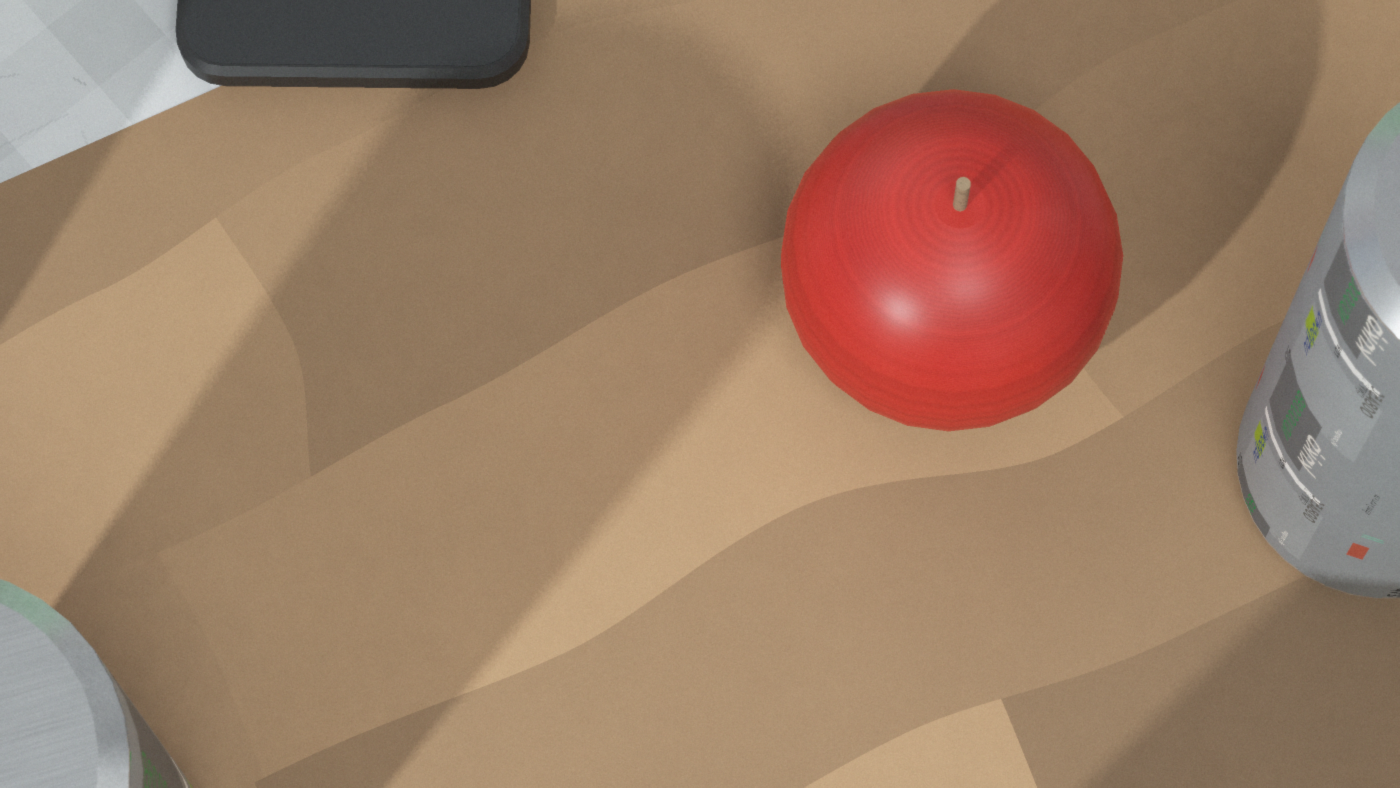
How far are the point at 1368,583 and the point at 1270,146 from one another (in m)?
0.093

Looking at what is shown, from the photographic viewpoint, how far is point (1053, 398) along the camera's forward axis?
680 mm

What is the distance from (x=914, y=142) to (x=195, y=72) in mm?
151

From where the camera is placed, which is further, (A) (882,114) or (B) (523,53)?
(B) (523,53)

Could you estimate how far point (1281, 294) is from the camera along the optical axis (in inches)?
26.99

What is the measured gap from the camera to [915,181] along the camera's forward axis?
63.3 centimetres

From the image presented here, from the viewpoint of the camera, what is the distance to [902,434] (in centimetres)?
67.8

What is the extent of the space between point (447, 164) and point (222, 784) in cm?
12.8

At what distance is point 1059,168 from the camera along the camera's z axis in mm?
638

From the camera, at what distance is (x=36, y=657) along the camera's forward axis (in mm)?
541

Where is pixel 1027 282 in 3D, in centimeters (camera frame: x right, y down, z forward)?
(5.8, -2.0, 63.0)

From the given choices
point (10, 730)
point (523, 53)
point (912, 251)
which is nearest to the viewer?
point (10, 730)

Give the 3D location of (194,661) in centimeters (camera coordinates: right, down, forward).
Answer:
(-9.4, 5.0, 66.6)

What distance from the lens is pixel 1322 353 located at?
58.1 cm

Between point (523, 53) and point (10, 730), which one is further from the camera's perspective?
point (523, 53)

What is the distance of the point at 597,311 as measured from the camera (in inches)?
27.01

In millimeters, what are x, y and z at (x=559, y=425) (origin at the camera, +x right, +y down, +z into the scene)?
(-27, 6, 679)

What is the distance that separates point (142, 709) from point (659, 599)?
98 mm

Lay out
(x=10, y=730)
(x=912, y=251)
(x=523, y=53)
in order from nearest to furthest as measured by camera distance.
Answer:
(x=10, y=730), (x=912, y=251), (x=523, y=53)

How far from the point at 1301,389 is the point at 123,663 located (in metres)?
0.224

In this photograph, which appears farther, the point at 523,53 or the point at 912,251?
the point at 523,53

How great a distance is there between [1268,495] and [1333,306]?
3.53 inches

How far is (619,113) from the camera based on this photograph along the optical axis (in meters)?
0.699
